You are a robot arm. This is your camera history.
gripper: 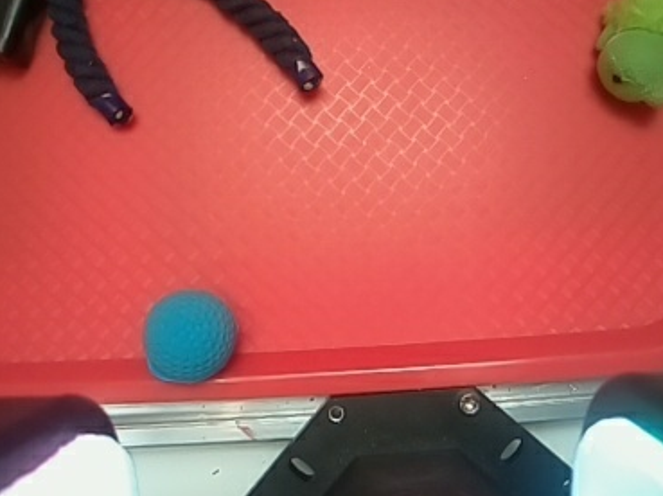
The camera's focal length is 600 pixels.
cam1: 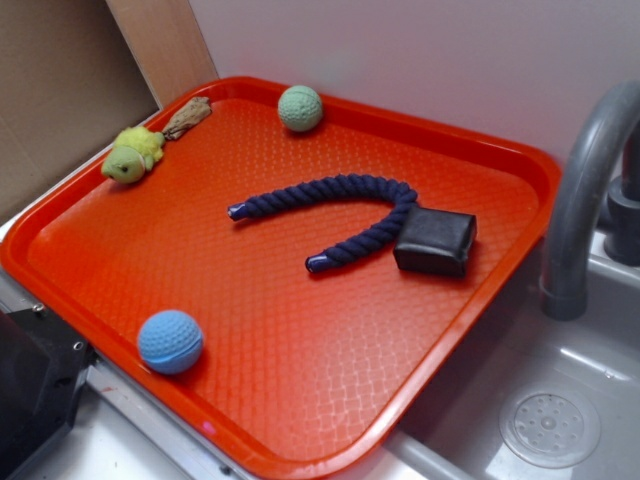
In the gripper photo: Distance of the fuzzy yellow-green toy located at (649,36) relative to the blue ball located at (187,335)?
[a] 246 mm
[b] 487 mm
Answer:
[a] 246 mm
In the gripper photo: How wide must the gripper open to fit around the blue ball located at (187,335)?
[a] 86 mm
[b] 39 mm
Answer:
[b] 39 mm
